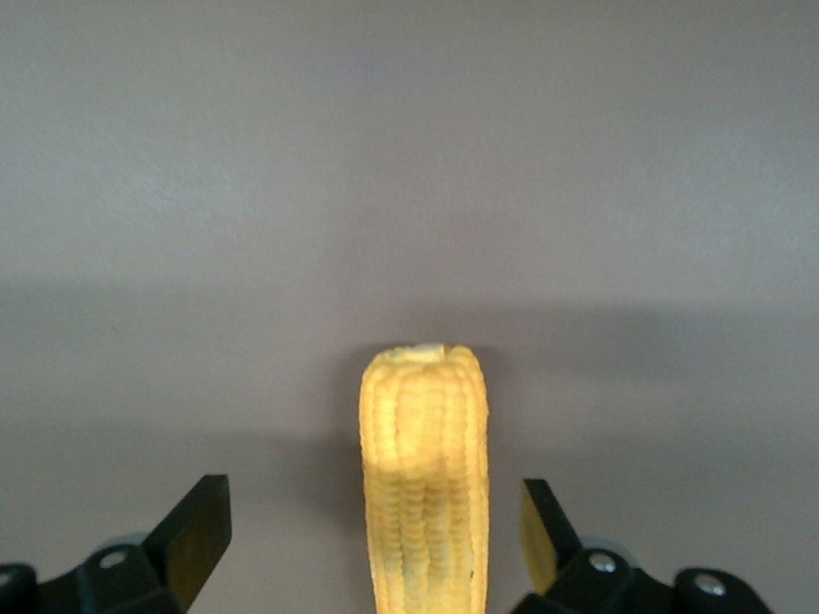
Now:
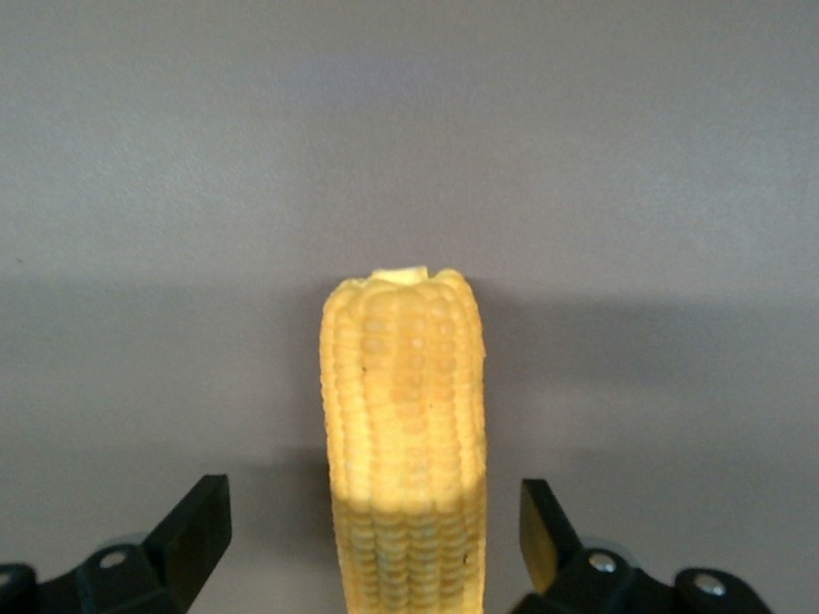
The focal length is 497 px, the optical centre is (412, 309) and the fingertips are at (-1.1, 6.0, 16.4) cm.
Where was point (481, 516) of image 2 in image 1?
[485, 540]
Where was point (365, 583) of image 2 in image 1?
[394, 591]
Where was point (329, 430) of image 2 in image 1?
[366, 472]
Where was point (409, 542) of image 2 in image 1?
[429, 561]
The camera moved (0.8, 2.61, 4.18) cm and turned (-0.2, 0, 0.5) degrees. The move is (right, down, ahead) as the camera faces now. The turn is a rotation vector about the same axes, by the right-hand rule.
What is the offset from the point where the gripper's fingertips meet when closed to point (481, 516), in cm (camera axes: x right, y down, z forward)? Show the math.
Match in image 1: (485, 540)
Lens distortion: small, but the shift is too small to rely on once the turn is undone
Estimated depth ≈ 15.1 cm
Right of the camera = (x − centre x) × depth / focal length = (481 − 412) × 15.1 / 497 = 2.1 cm
Down from the camera = (y − centre y) × depth / focal length = (516 − 309) × 15.1 / 497 = 6.3 cm
Offset = (right, down, depth) − fingertips = (2.1, 6.3, 15.1) − (-1.1, 6.0, 16.4) = (3.2, 0.3, -1.3) cm
Between the fingers? maybe
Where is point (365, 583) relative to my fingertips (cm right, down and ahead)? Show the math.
Match in image 1: (394, 591)
Lens distortion: small
With the camera's turn undone = (394, 591) rotated by (0.2, 0, -0.5) degrees = (396, 589)
Parallax in x = 396 − 365 = 31 px
Pixels from centre = 396 − 412 = -16 px
Depth = (focal length × move right − pixels from centre × move ahead) / parallax = (497 × 0.8 − (-16) × 4.18) / 31 = (397.6 − (-66.88)) / 31 = 464.48 / 31 = 15.0 cm
Right of the camera = (x − centre x) × depth / focal length = (365 − 412) × 15.0 / 497 = -1.4 cm
Down from the camera = (y − centre y) × depth / focal length = (583 − 309) × 15.0 / 497 = 8.3 cm
Offset = (right, down, depth) − fingertips = (-1.4, 8.3, 15.0) − (-1.1, 6.0, 16.4) = (-0.3, 2.3, -1.4) cm
Between the fingers? no
